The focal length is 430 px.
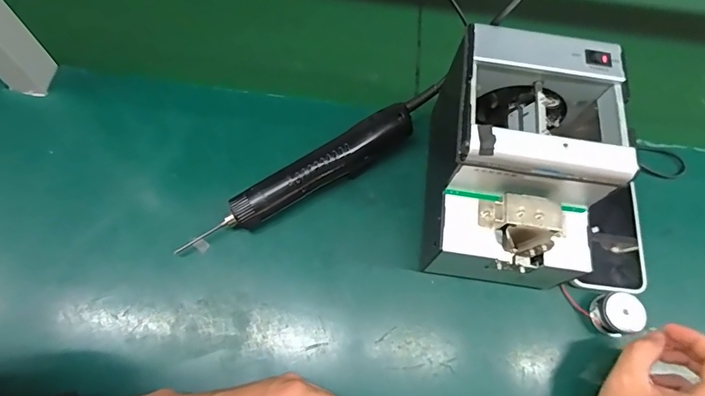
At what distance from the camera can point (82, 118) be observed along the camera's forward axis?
45.8 cm

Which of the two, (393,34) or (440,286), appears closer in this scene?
(440,286)

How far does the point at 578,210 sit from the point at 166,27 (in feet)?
1.700

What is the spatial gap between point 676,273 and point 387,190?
30.6 cm

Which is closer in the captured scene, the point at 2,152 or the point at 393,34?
the point at 2,152

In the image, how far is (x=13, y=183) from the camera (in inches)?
16.97

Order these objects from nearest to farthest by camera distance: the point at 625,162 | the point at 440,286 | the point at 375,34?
1. the point at 625,162
2. the point at 440,286
3. the point at 375,34

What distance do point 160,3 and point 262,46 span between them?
0.154 meters

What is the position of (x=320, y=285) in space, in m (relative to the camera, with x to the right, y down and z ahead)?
(-0.031, 0.086, 0.419)

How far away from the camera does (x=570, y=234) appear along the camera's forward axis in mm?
355

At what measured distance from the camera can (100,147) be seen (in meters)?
0.452

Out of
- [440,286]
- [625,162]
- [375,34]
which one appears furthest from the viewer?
[375,34]

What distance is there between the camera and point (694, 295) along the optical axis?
42.8cm

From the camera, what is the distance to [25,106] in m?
0.456

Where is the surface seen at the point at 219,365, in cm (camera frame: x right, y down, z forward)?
(-11.7, 14.8, 37.7)

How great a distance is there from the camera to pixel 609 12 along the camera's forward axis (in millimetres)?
569

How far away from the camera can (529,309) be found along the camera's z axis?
0.415 m

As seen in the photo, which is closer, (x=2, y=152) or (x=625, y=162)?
(x=625, y=162)

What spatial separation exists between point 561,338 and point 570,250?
0.109m

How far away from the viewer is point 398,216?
438 millimetres

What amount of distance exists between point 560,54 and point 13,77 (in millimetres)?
531

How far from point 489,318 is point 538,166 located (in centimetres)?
17.1

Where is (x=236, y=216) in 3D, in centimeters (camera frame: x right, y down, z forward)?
(-10.9, 1.7, 40.2)
